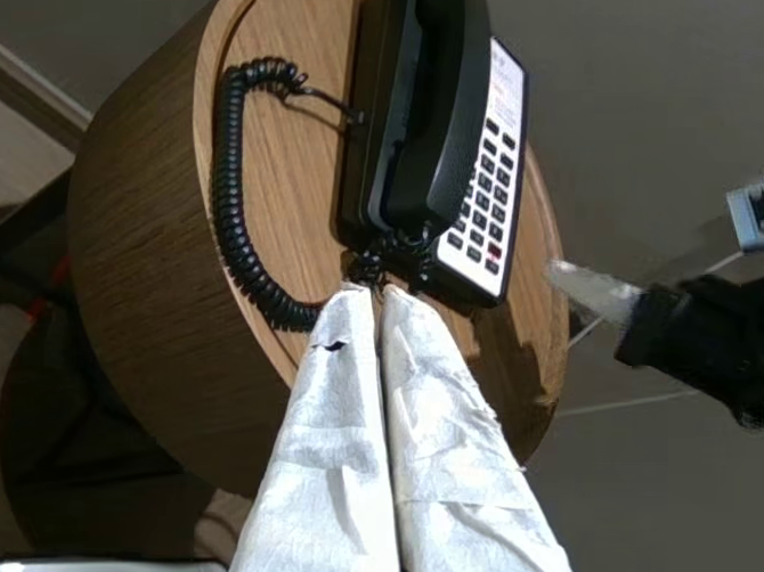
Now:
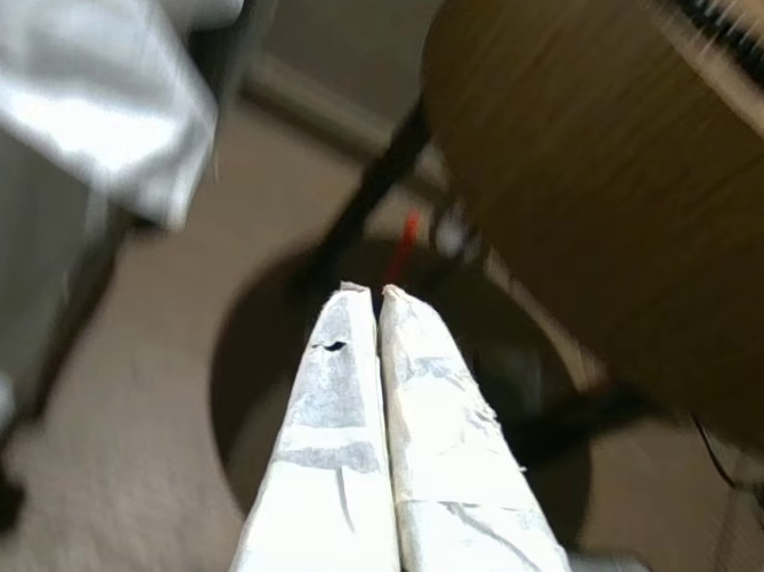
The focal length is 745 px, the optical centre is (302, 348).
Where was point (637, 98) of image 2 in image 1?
[201, 311]
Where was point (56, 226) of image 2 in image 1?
out of view
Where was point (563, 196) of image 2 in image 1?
[152, 349]
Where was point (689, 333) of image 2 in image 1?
[232, 465]
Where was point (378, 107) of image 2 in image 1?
[83, 87]
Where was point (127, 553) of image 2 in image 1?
out of view
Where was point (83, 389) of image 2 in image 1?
out of view
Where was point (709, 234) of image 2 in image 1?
[242, 415]
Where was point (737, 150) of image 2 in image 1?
[257, 375]
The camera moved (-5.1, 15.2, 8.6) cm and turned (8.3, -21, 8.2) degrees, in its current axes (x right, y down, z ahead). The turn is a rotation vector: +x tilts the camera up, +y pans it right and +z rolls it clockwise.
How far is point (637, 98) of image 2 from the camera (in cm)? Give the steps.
Same point in image 1: (201, 311)
Lens distortion: small
With the camera's turn undone = (201, 311) rotated by (-8.3, 21, -8.2) degrees = (481, 415)
Shift in y = 415 - 98 = 317 px
Pixels from centre = 415 - 348 = 67 px
Depth = (focal length × move down - pixels from centre × move ahead) / shift = (745 × 15.2 - 67 × 8.6) / 317 = (11324 - 576.2) / 317 = 10747.8 / 317 = 33.9 cm
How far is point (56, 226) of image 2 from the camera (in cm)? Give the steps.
Same point in image 1: out of view, so can't triangulate
Estimated depth ≈ 36.3 cm
